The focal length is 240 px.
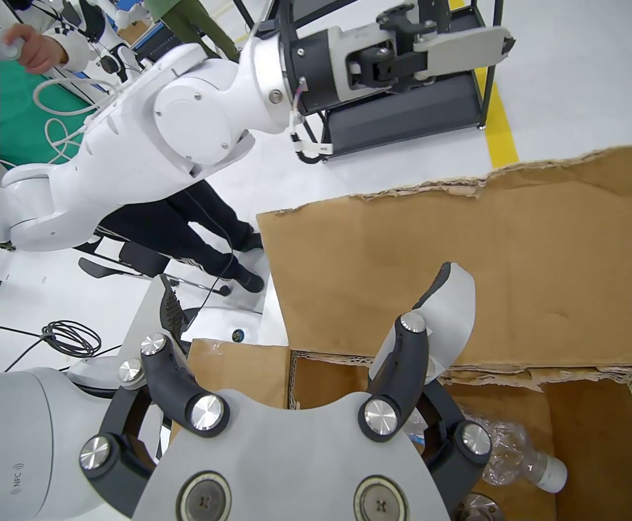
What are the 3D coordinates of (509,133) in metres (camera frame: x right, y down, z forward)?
(0.915, -0.543, 0.962)

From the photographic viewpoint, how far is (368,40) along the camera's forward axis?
0.161 meters

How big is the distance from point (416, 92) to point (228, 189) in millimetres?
1327

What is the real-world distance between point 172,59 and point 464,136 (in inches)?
50.65

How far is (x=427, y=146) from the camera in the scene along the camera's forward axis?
1133 millimetres

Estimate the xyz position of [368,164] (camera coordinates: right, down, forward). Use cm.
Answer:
(35.3, -49.4, 126.3)

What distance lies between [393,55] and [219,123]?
0.156 meters

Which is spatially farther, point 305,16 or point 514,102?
point 514,102

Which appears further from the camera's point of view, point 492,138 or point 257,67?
point 492,138

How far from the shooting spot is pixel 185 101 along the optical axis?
0.206 metres

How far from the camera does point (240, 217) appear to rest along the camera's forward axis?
63.07 inches

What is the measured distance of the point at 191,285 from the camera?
1522 mm

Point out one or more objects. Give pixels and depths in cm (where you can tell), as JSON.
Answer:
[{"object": "white cap", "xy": [554, 475]}, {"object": "black metal-framed rack", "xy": [406, 118], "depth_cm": 119.2}]

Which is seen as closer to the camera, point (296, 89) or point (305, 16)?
point (296, 89)

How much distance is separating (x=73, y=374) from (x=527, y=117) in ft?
5.615

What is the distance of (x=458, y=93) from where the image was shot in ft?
3.547

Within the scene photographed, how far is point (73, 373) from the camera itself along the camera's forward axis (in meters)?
0.412

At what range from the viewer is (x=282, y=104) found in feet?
0.679
